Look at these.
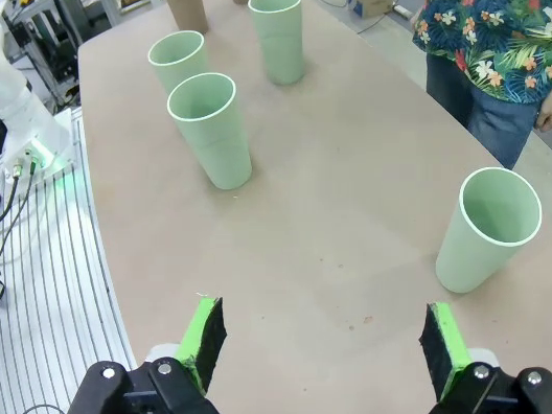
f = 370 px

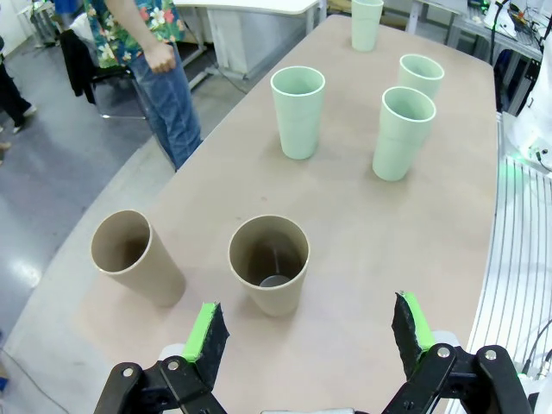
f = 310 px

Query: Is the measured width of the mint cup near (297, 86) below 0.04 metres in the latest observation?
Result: No
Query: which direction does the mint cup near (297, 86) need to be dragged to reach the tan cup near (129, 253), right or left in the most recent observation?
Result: Left
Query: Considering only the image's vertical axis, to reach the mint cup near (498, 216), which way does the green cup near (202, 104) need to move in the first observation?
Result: Down
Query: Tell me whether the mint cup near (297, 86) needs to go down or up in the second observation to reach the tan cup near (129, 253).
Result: Down
